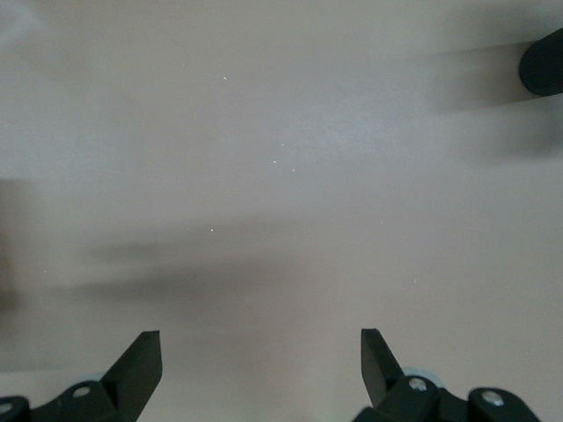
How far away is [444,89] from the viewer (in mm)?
587

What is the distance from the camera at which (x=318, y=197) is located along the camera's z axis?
0.62 metres

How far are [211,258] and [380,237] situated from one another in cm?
31.9

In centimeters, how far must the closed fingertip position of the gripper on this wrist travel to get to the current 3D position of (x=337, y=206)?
47.7

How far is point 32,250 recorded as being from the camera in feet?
2.17

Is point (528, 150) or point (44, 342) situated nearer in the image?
point (528, 150)

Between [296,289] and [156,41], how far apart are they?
1.701 feet

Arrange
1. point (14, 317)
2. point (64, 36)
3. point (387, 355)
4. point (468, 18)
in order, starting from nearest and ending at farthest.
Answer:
1. point (387, 355)
2. point (468, 18)
3. point (64, 36)
4. point (14, 317)

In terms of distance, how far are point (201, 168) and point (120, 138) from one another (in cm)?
15.9

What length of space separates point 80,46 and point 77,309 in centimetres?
50.0

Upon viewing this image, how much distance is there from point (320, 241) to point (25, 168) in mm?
575

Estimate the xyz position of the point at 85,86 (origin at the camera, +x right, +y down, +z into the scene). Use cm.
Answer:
(-36.2, -23.0, 61.6)

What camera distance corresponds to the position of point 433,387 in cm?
10.1

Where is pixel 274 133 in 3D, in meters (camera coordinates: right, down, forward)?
(-0.016, -0.142, 0.611)

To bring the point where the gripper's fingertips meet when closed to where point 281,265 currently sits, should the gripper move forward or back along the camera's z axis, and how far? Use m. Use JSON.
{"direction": "forward", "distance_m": 0.479}

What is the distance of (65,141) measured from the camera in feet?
2.07

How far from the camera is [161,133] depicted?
0.62 m

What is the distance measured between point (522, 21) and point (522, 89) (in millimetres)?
109

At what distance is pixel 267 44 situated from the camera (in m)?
0.59

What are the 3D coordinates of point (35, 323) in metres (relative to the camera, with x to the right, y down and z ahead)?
(-0.503, 0.226, 0.683)

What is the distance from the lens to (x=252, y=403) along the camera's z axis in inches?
26.94

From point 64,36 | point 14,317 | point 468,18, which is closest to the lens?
point 468,18

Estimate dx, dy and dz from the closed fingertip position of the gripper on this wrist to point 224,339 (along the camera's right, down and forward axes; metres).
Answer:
(-0.105, 0.191, 0.505)

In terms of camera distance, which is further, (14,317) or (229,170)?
(14,317)

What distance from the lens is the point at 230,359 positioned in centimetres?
67.3

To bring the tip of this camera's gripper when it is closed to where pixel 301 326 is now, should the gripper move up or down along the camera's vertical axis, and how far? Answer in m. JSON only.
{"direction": "down", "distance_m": 0.161}
